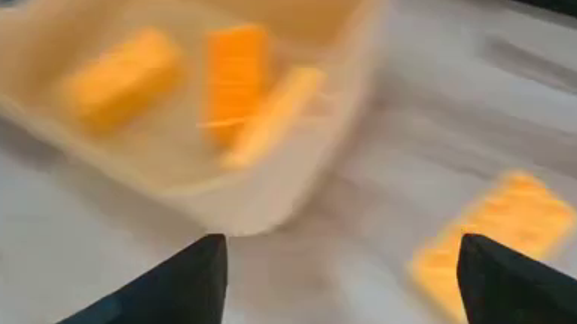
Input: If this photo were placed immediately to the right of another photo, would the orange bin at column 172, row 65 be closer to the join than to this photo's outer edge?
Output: yes
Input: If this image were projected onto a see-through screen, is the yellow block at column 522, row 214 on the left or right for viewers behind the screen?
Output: left
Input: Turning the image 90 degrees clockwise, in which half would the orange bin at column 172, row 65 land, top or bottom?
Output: top
